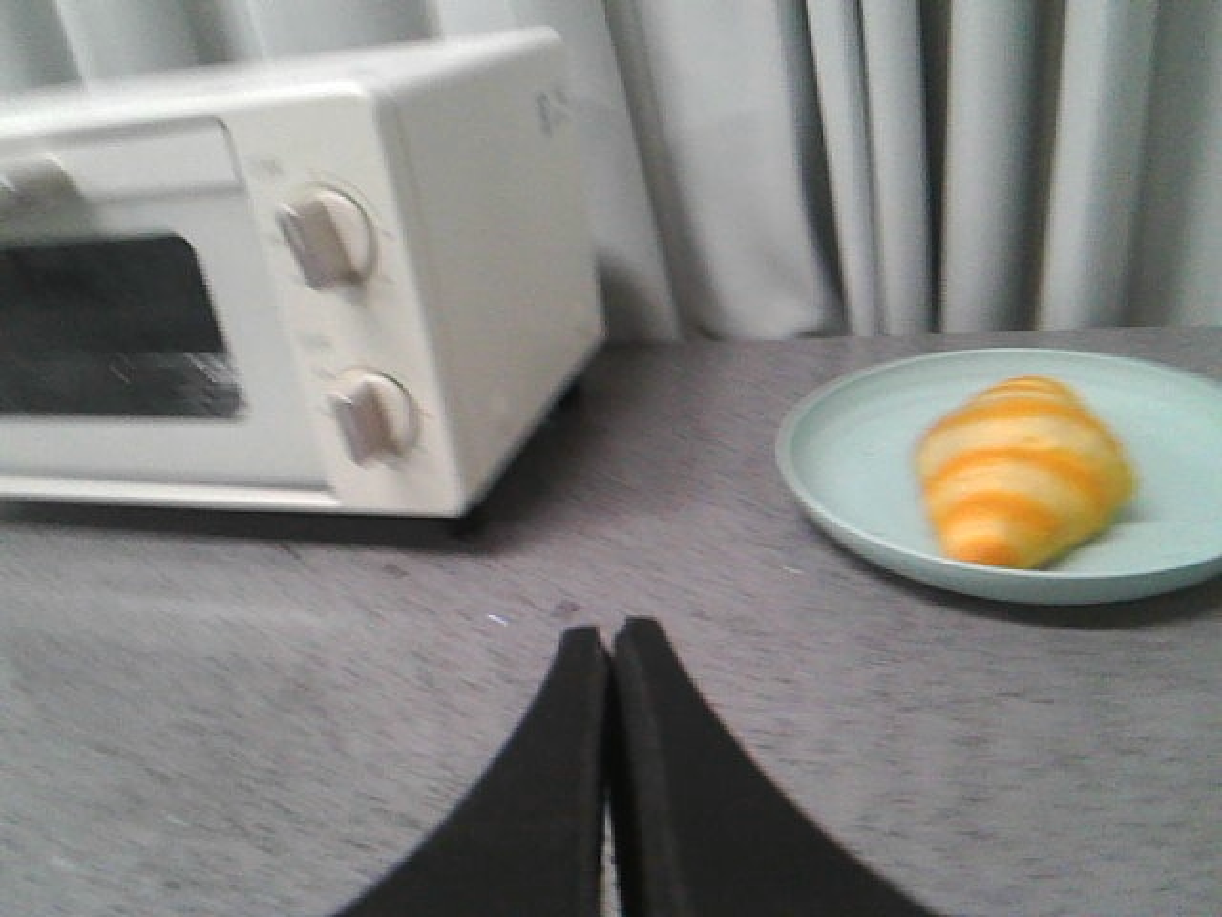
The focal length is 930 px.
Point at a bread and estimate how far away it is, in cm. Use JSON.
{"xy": [1024, 472], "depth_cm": 35.2}
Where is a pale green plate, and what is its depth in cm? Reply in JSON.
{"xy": [846, 444], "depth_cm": 45.9}
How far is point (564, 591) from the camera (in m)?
0.390
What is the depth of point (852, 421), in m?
0.471
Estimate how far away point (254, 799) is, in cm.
30.8
